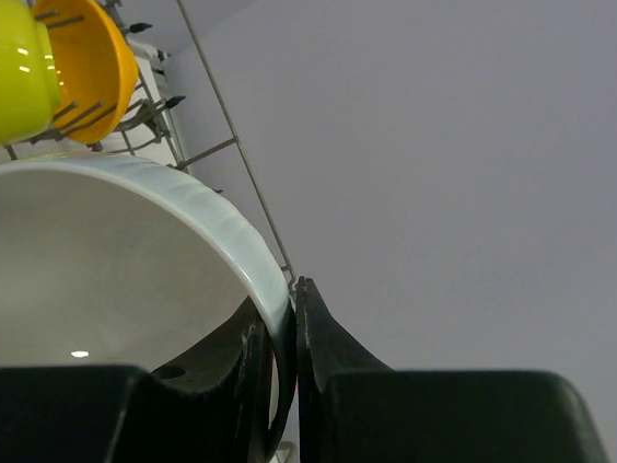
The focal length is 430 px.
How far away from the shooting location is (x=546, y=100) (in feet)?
1.530

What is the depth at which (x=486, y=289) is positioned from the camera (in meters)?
0.514

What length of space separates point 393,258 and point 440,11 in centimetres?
30.0

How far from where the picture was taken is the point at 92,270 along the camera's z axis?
0.526 feet

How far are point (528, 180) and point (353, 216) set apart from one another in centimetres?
21.0

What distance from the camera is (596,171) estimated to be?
45.2 centimetres

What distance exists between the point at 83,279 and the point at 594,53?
0.513 meters

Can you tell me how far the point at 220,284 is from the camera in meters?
0.159

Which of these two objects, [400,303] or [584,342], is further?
[400,303]

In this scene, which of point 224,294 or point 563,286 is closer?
point 224,294

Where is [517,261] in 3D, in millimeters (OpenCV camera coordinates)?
(240, 34, 495)

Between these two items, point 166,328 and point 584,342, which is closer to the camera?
point 166,328

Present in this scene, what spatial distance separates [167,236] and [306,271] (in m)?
0.460

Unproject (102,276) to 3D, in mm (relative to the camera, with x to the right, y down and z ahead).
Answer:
(-79, 17, 163)

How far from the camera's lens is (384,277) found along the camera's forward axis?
22.17 inches

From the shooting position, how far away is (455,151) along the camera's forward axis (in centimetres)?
51.2

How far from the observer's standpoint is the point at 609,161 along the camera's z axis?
1.463 ft

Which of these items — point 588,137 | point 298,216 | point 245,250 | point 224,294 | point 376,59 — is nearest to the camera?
point 245,250

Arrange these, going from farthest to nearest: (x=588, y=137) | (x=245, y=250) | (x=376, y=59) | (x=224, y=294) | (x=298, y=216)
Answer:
1. (x=298, y=216)
2. (x=376, y=59)
3. (x=588, y=137)
4. (x=224, y=294)
5. (x=245, y=250)

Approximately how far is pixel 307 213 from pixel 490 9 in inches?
12.79

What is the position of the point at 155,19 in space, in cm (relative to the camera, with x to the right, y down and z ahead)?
(-20.0, -27.8, 55.8)

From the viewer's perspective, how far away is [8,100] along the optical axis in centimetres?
27.1

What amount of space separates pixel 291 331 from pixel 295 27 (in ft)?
1.804
